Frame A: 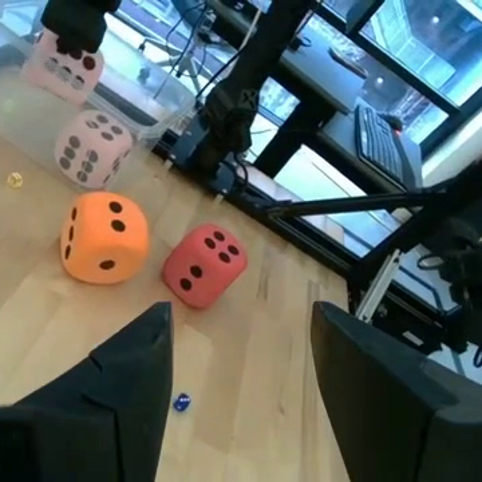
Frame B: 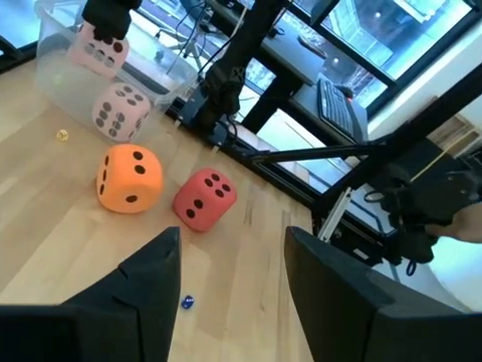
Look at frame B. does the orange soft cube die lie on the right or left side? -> left
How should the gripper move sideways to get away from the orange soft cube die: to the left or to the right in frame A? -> right
